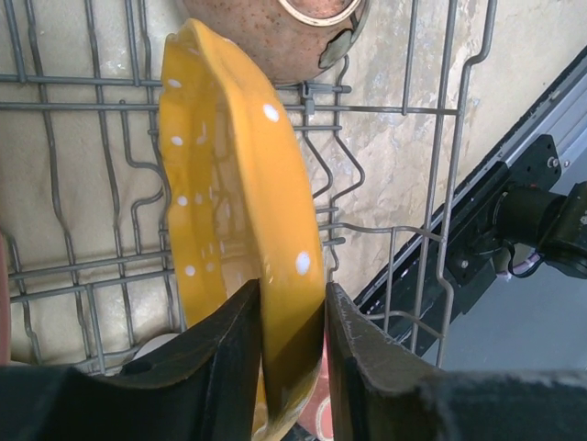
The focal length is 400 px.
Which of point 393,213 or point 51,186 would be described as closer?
point 51,186

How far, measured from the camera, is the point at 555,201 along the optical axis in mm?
385

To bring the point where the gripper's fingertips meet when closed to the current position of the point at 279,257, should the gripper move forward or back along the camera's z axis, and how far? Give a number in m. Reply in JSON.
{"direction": "back", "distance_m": 0.037}

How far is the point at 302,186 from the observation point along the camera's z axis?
12.0cm

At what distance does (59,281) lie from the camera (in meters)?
0.271

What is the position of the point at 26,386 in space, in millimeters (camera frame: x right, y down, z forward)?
(-22, 14, 33)

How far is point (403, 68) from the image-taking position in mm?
345

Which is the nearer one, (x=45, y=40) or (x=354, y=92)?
(x=45, y=40)

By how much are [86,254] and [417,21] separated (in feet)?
1.061

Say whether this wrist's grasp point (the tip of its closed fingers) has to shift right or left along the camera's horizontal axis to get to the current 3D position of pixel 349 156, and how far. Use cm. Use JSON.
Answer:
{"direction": "right", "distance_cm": 4.6}

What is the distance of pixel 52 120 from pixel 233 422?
9.06 inches

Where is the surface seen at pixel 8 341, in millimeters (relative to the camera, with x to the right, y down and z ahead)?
(-147, 62, 210)

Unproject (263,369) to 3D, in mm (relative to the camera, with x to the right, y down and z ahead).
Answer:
(-9, 43, 116)

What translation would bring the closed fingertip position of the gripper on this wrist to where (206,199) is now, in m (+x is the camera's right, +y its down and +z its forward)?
(-0.042, -0.035, 0.044)

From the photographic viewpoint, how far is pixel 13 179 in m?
0.244

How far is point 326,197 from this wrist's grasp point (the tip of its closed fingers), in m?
0.206

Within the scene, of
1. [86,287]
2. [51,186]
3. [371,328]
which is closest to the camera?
[371,328]

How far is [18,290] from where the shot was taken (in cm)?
26.1

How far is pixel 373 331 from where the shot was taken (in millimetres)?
94

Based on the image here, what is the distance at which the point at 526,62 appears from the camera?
1.357 ft

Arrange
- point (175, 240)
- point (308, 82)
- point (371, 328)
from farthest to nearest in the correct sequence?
point (308, 82)
point (175, 240)
point (371, 328)

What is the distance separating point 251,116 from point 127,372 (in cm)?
7.6

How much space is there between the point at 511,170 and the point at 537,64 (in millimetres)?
119

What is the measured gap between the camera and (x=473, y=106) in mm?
398

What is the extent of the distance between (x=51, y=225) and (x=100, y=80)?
0.097 metres

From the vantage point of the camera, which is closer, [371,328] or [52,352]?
[371,328]

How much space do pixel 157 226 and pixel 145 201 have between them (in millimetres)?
21
